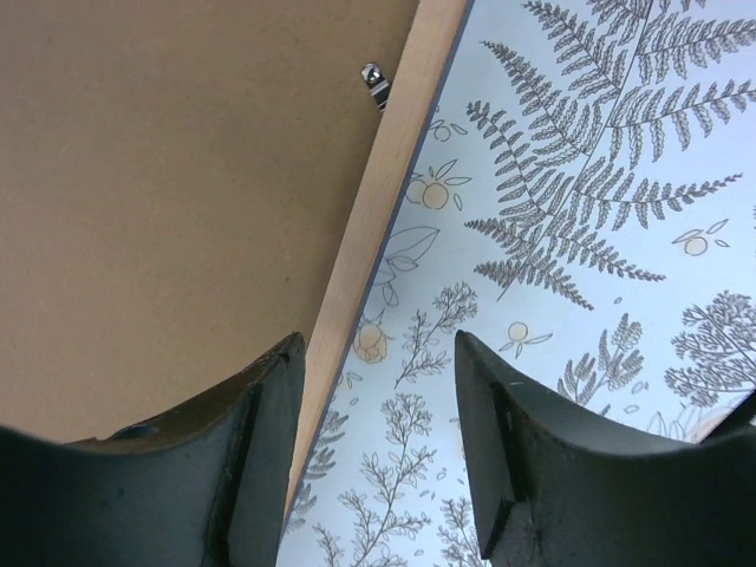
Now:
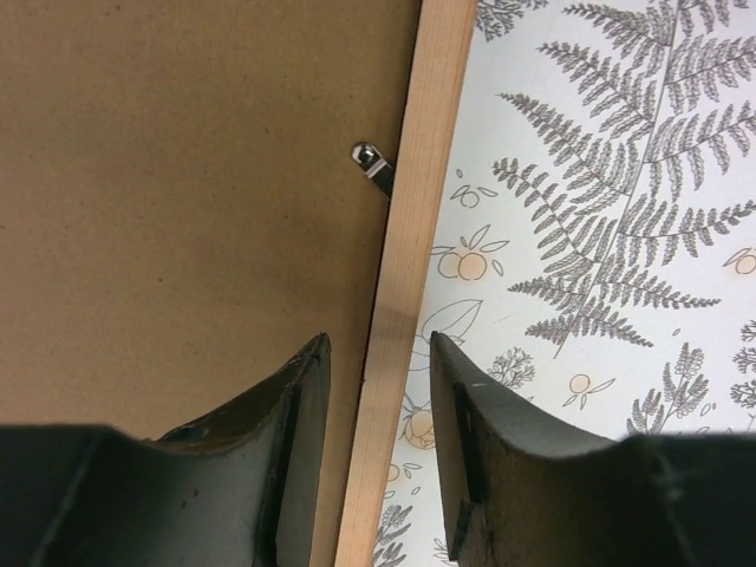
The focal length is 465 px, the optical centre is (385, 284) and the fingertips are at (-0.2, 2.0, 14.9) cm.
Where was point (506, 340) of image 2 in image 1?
[455, 273]
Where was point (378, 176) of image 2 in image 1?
[379, 95]
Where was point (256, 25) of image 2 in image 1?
out of view
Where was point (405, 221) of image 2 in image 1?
[389, 140]
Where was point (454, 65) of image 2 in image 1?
[454, 4]
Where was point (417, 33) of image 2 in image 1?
out of view
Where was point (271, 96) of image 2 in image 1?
[306, 12]
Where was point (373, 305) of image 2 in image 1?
[349, 215]
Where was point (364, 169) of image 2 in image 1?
[369, 87]
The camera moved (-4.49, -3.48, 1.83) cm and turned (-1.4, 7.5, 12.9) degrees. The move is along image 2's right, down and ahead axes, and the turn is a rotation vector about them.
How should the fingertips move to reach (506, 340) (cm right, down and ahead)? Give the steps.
Same point in image 1: (455, 273)
Lens distortion: small
Corrected for the turn = (455, 273) rotated by (1.4, -7.5, -12.9) degrees = (389, 253)
Parallax in x = 389 − 506 = -117 px
Pixels from centre = 389 − 385 = 4 px
Depth = (focal length × move right − pixels from centre × move ahead) ÷ parallax = (465 × (-4.49) − 4 × 1.83) ÷ (-117) = (-2087.85 − 7.32) ÷ (-117) = -2095.17 ÷ (-117) = 17.9 cm
Right of the camera = (x − centre x) × depth ÷ focal length = (506 − 385) × 17.9 ÷ 465 = 4.7 cm
Down from the camera = (y − centre y) × depth ÷ focal length = (340 − 284) × 17.9 ÷ 465 = 2.2 cm
From the fingertips = (right, down, depth) − fingertips = (4.7, 2.2, 17.9) − (-0.2, 2.0, 14.9) = (4.9, 0.2, 3.0) cm
Between the fingers? no
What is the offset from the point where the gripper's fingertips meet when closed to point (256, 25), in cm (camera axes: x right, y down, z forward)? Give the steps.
Same point in image 1: out of view, so can't triangulate
Depth by eye ≈ 13.9 cm
Right of the camera ≈ -3.9 cm
Down from the camera ≈ -7.9 cm
From the fingertips = (right, down, depth) − fingertips = (-3.9, -7.9, 13.9) − (-0.2, 2.0, 14.9) = (-3.7, -9.9, -1.0) cm
Between the fingers? no
